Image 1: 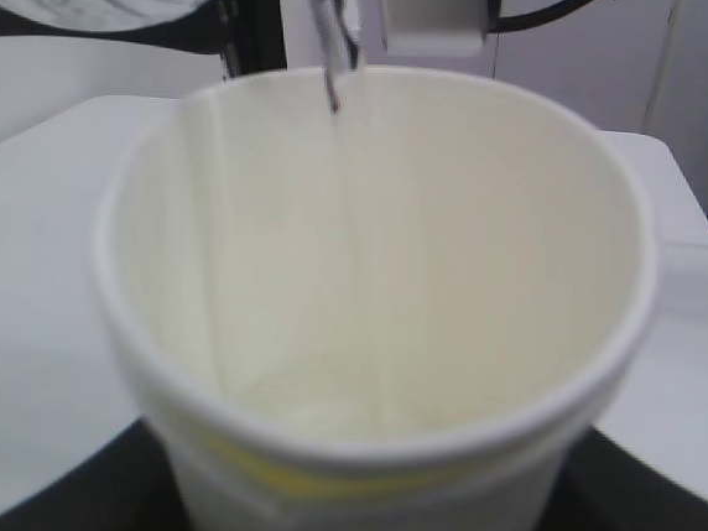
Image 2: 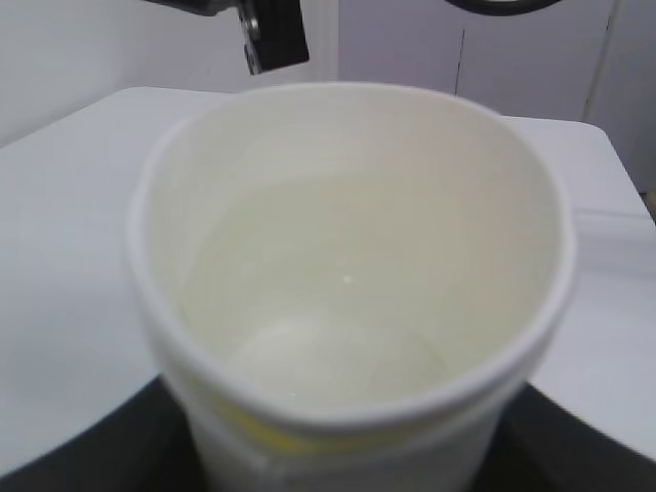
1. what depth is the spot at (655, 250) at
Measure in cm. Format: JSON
{"estimate_cm": 33.2}
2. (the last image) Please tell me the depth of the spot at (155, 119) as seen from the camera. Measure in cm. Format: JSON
{"estimate_cm": 55.1}
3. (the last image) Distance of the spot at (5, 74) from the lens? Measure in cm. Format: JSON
{"estimate_cm": 50.1}
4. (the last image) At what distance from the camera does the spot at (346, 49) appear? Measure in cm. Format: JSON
{"estimate_cm": 131.4}
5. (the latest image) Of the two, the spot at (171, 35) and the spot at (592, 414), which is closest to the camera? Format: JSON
{"estimate": "spot at (592, 414)"}
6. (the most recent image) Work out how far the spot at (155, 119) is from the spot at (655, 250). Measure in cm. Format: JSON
{"estimate_cm": 47.6}
